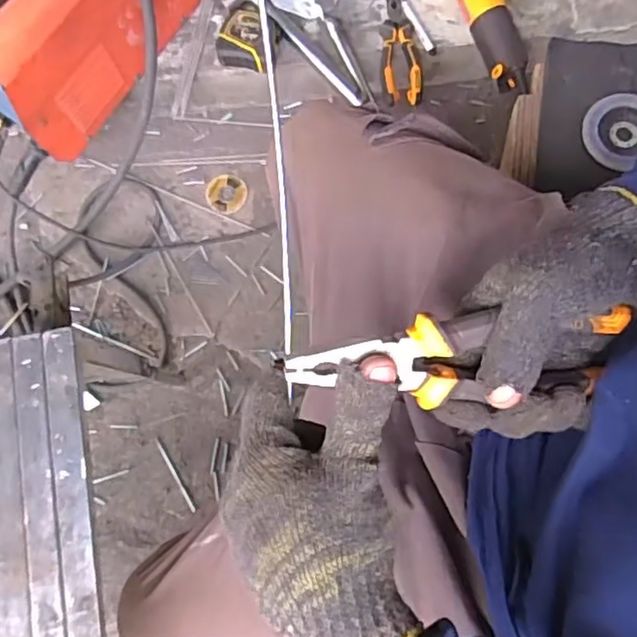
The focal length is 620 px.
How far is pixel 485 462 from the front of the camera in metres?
0.44

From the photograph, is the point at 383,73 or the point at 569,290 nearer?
the point at 569,290

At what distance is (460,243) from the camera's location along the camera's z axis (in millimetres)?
500

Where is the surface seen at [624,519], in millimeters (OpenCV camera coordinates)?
(147, 96, 294)

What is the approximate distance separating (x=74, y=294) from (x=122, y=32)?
379 millimetres

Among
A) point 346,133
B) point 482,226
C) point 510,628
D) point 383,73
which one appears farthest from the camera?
point 383,73

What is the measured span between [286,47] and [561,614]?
2.559ft

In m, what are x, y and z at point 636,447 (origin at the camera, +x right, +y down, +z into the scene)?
(0.153, 0.062, 0.294)

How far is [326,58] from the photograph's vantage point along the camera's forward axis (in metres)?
0.88

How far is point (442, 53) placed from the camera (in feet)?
2.92

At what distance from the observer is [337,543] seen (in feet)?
0.94

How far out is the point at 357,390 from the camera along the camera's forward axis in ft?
1.03

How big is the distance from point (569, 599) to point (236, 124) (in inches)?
32.13

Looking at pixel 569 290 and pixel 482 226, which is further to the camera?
pixel 482 226

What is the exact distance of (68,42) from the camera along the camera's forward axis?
71.6 centimetres

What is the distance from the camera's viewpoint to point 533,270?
1.034 ft

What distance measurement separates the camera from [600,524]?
31.8 centimetres

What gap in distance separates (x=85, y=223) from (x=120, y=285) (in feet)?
0.33

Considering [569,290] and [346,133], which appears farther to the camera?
[346,133]

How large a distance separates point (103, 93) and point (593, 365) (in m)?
0.72

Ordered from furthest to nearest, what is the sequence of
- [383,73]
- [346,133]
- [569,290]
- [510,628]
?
1. [383,73]
2. [346,133]
3. [510,628]
4. [569,290]

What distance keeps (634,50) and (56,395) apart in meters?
0.66

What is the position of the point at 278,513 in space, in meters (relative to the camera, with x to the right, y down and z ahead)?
(-0.019, 0.091, 0.293)
